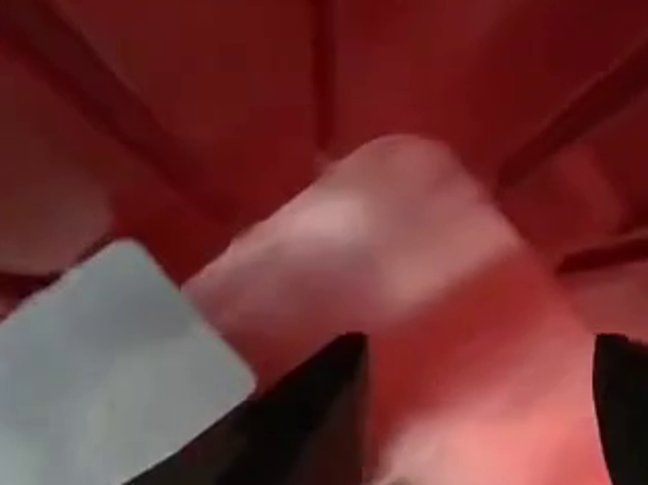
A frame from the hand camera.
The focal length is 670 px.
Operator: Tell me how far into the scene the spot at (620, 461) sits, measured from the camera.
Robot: Estimated at 8.8 centimetres.
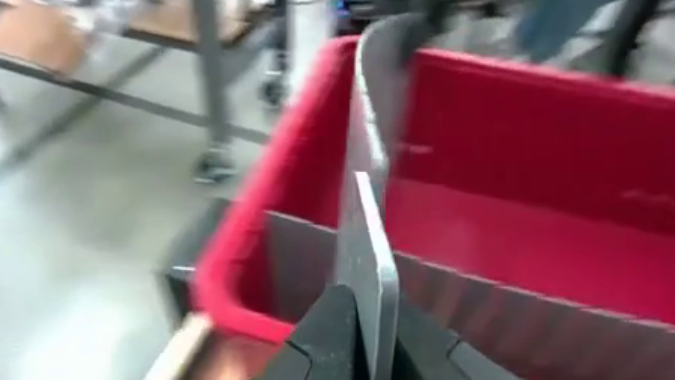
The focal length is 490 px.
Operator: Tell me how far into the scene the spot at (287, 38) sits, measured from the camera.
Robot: Estimated at 205.6 centimetres.
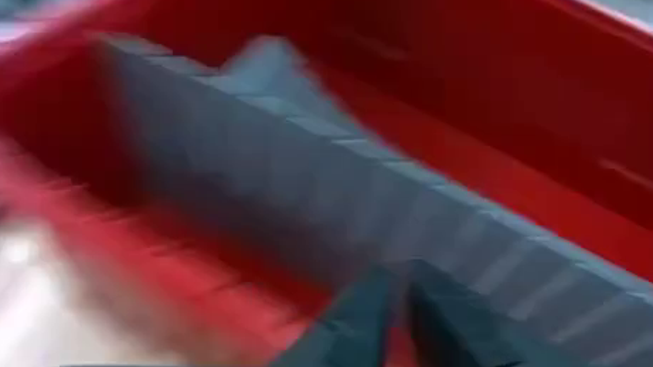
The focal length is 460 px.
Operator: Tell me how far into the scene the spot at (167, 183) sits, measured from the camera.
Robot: Estimated at 28.5 centimetres.
